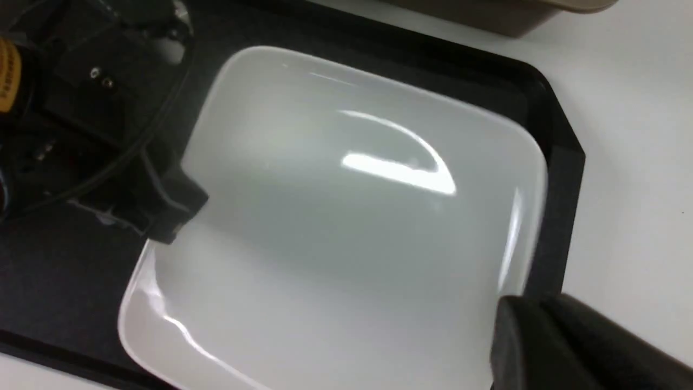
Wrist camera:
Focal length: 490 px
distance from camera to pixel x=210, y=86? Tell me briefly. From the viewpoint of this photo, pixel x=210, y=86 is 36.5 cm away.
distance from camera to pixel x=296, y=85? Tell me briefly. From the viewpoint of this photo, pixel x=296, y=85 is 36.3 cm away.
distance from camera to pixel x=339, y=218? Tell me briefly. From the viewpoint of this photo, pixel x=339, y=218 is 34.8 cm away.
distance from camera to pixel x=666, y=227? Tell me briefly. From the viewpoint of this photo, pixel x=666, y=227 is 37.4 cm away.
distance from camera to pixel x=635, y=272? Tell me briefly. From the viewpoint of this photo, pixel x=635, y=272 is 36.5 cm away.
